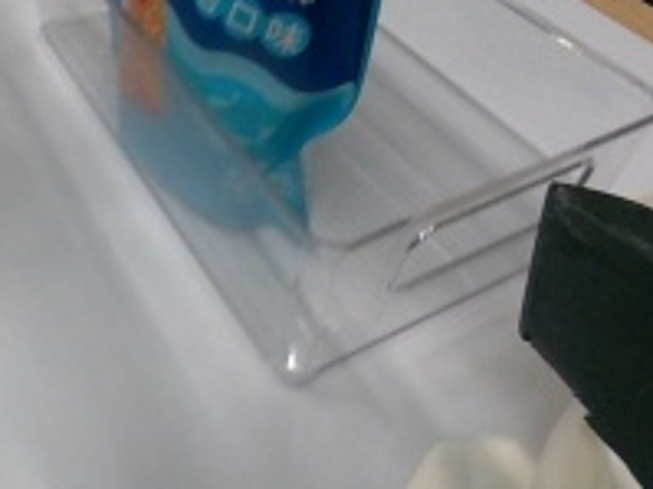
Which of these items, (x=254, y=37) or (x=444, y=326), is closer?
(x=254, y=37)

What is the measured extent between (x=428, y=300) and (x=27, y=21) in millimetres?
268

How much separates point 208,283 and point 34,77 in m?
0.16

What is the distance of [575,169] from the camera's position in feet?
0.85

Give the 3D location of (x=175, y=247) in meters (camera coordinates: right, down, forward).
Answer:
(-0.063, 0.001, 0.290)

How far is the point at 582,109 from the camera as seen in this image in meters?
0.41

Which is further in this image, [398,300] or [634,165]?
[634,165]

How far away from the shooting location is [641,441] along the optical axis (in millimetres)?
85

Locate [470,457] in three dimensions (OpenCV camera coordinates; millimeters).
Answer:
(39, 60, 221)

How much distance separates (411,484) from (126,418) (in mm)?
93

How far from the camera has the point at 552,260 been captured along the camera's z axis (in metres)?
0.10

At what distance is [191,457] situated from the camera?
0.23m

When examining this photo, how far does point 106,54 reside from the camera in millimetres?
294

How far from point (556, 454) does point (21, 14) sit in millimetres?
343

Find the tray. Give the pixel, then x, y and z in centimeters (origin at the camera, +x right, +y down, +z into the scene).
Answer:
(533, 77), at (11.2, -9.4, 42.2)

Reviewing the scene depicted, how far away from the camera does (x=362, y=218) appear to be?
32.3 centimetres

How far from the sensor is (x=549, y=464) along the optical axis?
21.1cm

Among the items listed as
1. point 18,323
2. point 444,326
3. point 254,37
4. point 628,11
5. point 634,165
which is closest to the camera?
point 254,37
